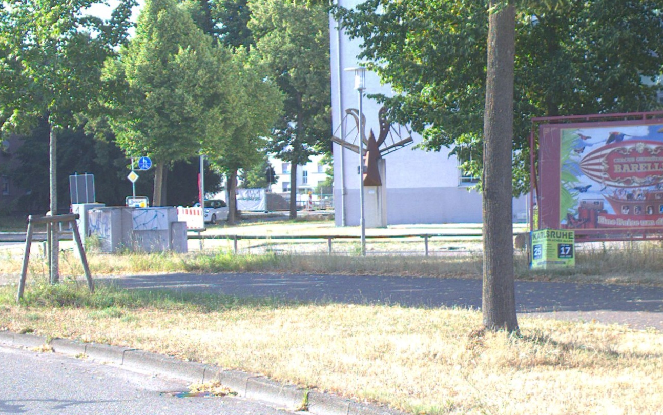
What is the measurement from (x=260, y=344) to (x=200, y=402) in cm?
346

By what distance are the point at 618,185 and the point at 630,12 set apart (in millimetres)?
2632

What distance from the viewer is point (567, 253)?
26837 millimetres

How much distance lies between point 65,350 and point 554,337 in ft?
16.5

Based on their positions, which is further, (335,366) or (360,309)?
(360,309)

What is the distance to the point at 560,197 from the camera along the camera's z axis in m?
27.2

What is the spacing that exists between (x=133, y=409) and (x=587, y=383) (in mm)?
3476

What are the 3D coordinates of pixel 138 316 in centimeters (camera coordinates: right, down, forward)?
(-248, 139, 2255)

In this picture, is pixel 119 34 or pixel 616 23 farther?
pixel 616 23

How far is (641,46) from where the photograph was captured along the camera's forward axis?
26886 millimetres

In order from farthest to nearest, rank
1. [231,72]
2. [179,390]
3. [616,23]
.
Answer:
[231,72]
[616,23]
[179,390]

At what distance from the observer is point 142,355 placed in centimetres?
1665

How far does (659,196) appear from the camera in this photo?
2646cm

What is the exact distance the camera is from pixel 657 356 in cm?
1534

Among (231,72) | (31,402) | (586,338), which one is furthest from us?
(231,72)

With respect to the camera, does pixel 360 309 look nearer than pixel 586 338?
No

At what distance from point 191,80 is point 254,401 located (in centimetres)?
6625

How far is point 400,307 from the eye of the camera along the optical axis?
23049mm

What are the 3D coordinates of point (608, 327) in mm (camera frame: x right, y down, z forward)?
(2956, 1269, 18708)

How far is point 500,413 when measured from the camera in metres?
11.3

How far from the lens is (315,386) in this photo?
13138 millimetres

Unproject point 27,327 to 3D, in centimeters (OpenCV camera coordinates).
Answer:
(-360, 141, 2078)

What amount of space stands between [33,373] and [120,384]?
5.01 feet
